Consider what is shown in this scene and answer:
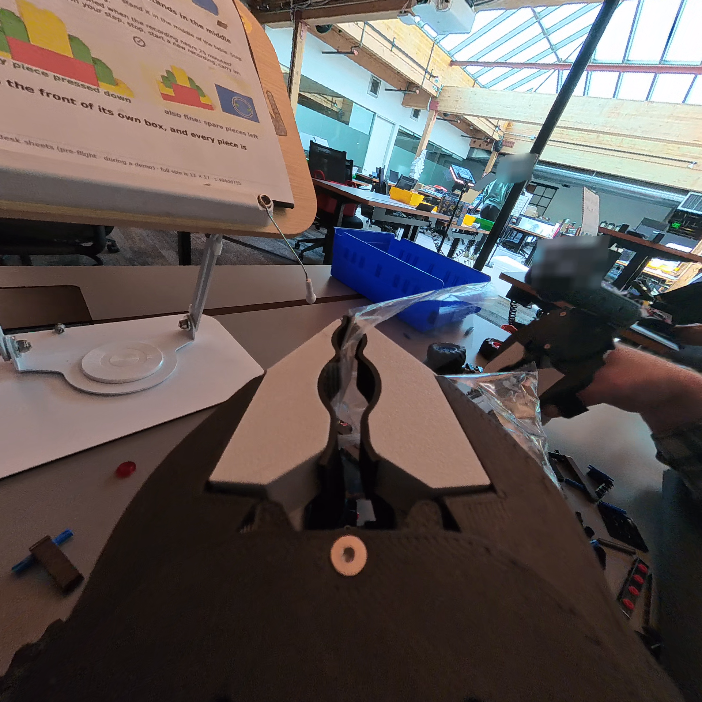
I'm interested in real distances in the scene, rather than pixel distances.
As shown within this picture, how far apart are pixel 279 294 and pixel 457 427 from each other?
48.8cm

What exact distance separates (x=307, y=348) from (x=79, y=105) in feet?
0.694

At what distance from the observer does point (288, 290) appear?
0.547m

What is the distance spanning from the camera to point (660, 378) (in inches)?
11.03

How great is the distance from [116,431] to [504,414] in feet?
0.932

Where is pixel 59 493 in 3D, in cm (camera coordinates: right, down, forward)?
(-18.5, 9.1, 18.7)

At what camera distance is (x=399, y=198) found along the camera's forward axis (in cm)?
298.8

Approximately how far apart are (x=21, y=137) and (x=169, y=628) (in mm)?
236

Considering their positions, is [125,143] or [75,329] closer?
[125,143]

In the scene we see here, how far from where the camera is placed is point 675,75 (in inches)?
185.04

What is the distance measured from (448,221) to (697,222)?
480.7cm

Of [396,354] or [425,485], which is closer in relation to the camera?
[425,485]

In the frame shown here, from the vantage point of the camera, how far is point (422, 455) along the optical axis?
0.070m

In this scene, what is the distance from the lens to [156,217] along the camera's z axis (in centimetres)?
19.8

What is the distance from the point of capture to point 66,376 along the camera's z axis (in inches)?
9.92

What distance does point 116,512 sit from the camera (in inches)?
7.36

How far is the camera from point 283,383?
9.2 centimetres

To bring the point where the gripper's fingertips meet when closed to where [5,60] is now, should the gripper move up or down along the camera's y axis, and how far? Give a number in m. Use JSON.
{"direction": "up", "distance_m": 0.137}

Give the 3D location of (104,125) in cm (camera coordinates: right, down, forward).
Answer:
(-14.9, -13.6, 17.8)

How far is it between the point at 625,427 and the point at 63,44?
28.25 inches

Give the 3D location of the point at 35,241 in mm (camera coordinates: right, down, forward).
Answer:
(-1090, -378, 1017)

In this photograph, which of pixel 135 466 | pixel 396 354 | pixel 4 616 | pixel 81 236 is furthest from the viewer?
pixel 81 236

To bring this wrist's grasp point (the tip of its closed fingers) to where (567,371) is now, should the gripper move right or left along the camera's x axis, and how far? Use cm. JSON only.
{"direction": "right", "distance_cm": 21.2}

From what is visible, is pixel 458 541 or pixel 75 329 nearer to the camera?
pixel 458 541

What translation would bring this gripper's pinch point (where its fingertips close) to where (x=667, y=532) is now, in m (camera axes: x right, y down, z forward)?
(0.297, 0.186, 0.124)

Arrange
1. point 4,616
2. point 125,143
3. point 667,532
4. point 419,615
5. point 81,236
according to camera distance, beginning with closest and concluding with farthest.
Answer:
point 419,615 < point 4,616 < point 125,143 < point 667,532 < point 81,236

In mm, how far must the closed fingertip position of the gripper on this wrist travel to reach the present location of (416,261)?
634
